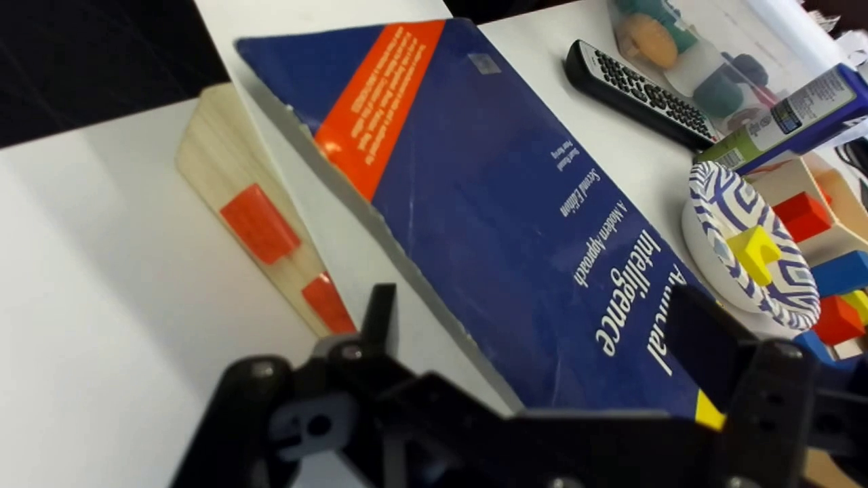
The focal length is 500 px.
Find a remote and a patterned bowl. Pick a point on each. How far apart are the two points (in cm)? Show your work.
Remote: at (601, 76), depth ≈ 42.8 cm
Patterned bowl: at (727, 209), depth ≈ 44.5 cm
Gap in the image plane ≈ 16.4 cm
Depth gap = 44.5 - 42.8 = 1.7 cm
Total distance = √(gap in the image plane² + depth gap²) = √(16.4² + 1.7²) = 16.5 cm
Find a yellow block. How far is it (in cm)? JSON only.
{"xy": [755, 249], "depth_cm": 38.3}
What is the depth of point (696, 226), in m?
0.382
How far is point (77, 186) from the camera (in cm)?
16.0
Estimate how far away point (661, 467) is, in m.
0.084
